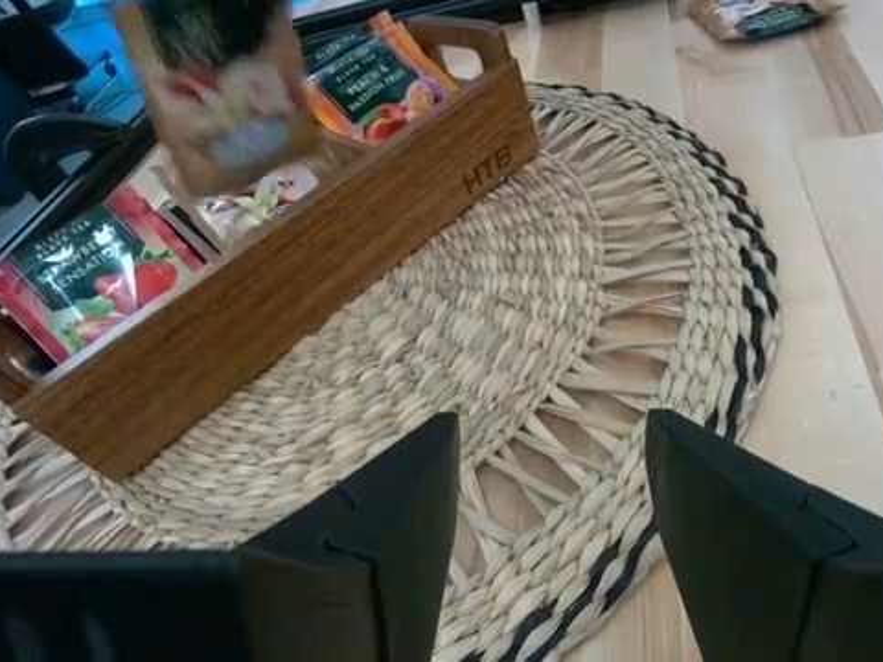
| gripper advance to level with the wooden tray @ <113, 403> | 96 mm. |
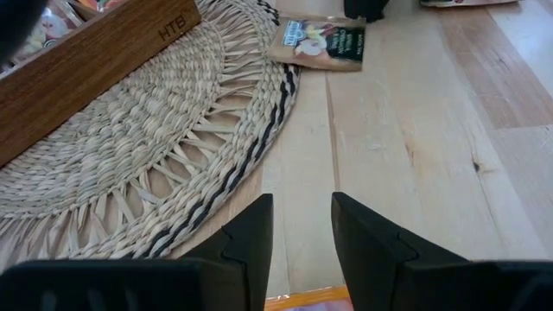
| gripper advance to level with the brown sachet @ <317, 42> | 158 mm. |
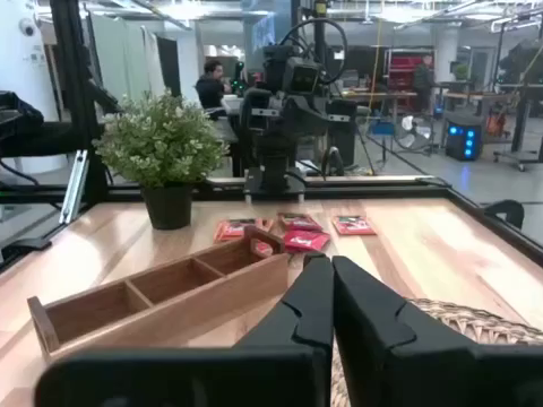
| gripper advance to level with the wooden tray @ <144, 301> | 202 mm. |
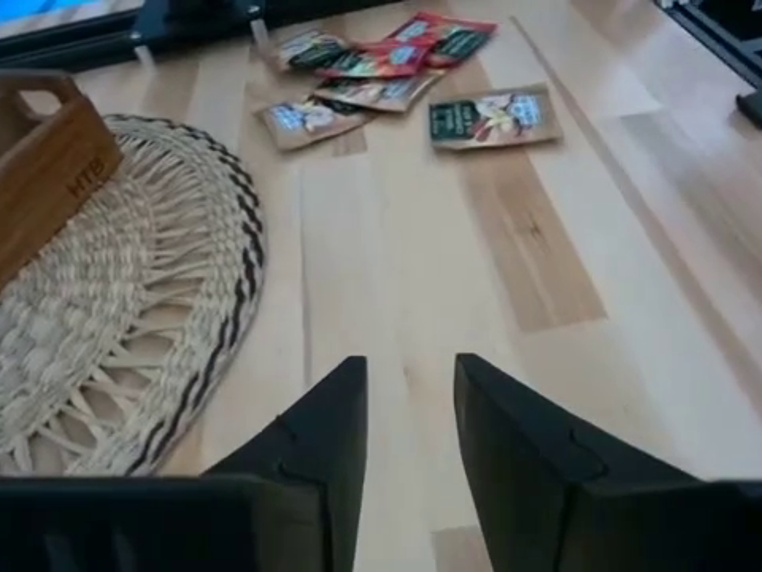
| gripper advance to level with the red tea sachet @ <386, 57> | 320 mm. |
